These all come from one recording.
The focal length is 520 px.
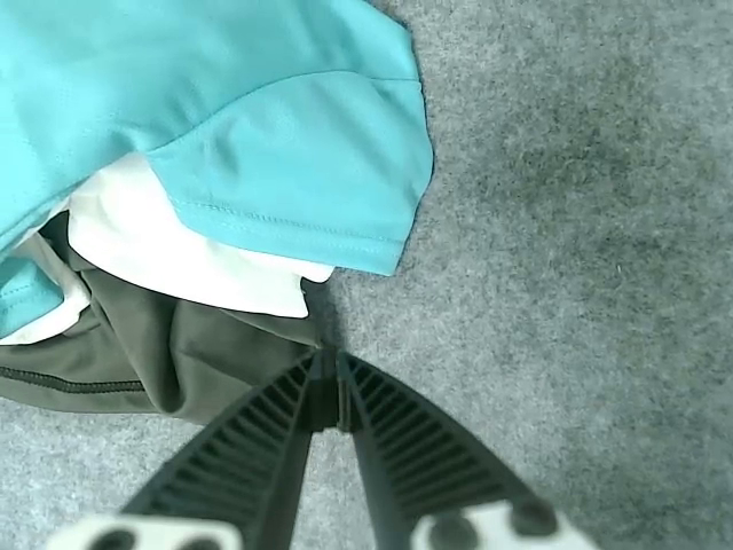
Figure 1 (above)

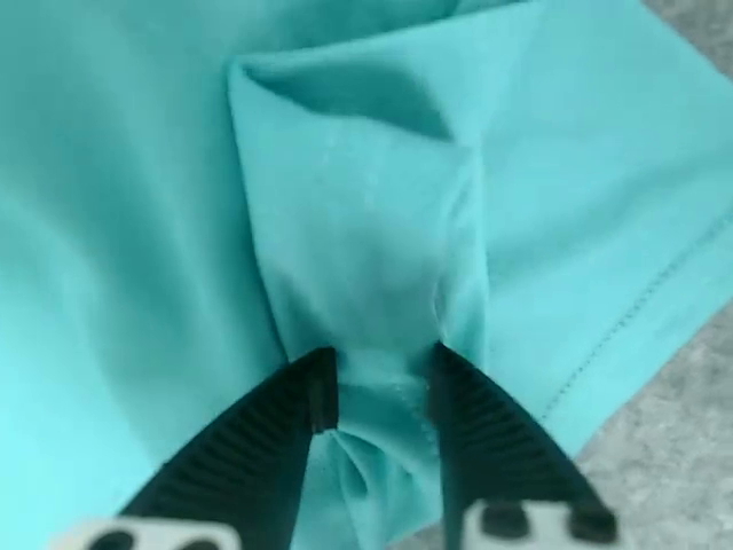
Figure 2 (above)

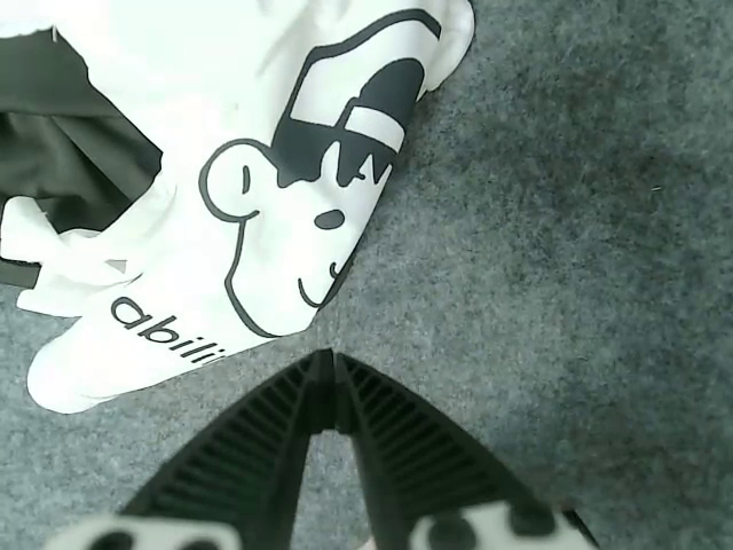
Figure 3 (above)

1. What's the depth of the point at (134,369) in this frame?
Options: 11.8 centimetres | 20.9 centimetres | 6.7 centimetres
20.9 centimetres
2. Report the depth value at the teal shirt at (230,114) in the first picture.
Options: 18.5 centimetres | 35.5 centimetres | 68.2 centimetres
18.5 centimetres
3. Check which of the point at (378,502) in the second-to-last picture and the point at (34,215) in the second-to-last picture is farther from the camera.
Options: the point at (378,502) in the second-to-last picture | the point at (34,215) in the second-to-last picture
the point at (378,502) in the second-to-last picture
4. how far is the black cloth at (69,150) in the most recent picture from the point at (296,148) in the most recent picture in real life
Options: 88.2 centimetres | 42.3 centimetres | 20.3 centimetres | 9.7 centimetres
9.7 centimetres
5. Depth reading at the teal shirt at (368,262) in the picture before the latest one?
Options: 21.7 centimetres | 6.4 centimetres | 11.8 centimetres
11.8 centimetres
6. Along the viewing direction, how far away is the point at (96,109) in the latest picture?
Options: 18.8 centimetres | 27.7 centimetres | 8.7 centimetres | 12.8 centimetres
18.8 centimetres
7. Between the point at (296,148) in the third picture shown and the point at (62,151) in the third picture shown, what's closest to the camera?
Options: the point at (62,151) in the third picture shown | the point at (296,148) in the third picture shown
the point at (296,148) in the third picture shown
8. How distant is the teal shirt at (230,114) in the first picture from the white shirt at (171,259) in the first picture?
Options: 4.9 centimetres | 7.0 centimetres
7.0 centimetres
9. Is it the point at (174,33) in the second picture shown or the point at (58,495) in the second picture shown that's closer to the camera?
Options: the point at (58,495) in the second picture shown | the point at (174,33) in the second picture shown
the point at (174,33) in the second picture shown
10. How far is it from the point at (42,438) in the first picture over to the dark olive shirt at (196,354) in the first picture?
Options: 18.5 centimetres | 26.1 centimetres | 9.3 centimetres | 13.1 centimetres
13.1 centimetres
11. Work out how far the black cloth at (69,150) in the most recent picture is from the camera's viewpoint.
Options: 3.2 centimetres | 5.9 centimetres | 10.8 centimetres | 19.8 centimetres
19.8 centimetres
